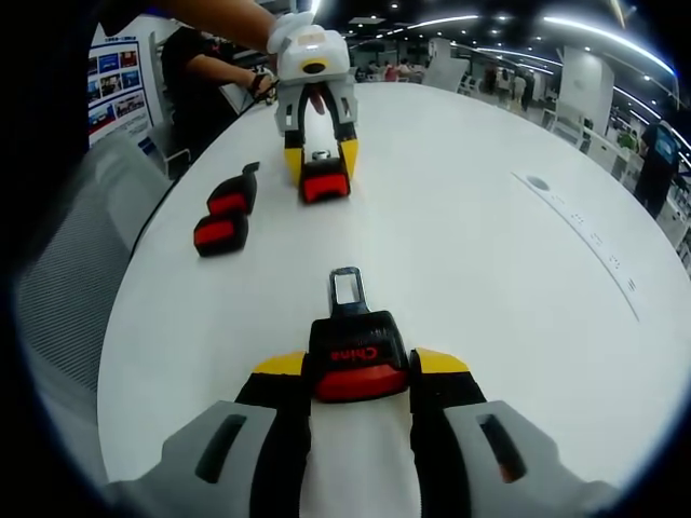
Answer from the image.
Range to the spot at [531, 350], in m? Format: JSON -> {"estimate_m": 0.118}
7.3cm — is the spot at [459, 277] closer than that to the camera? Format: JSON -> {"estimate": false}
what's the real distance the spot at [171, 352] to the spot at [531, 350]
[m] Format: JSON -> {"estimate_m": 0.281}
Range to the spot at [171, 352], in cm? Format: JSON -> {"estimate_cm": 13.1}
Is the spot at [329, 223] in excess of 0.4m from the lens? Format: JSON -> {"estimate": false}
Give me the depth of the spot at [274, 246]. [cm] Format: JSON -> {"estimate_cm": 20.6}
